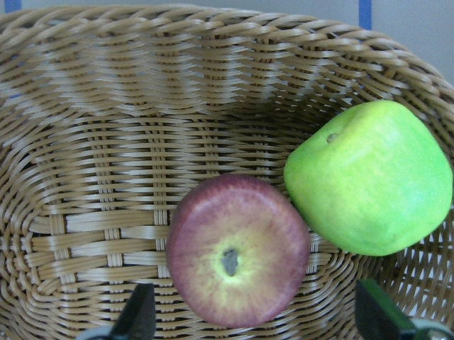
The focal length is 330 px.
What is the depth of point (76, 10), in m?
0.153
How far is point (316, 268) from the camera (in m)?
0.230
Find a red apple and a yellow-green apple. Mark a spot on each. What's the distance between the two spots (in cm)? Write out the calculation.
Red apple: at (237, 249), depth ≈ 15.3 cm
Yellow-green apple: at (369, 178), depth ≈ 16.2 cm
Gap in the image plane ≈ 7.3 cm
Depth gap = 16.2 − 15.3 = 0.9 cm
Total distance = √(gap in the image plane² + depth gap²) = √(7.3² + 0.9²) = 7.4 cm
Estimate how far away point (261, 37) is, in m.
0.169
